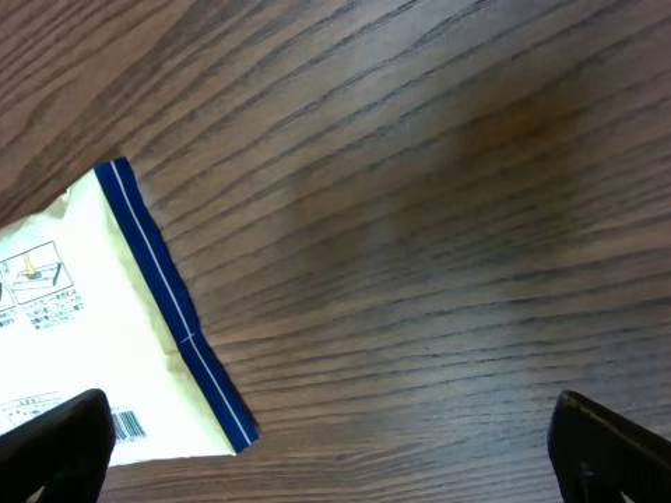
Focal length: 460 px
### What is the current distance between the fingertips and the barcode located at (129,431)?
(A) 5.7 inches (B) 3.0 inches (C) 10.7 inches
A

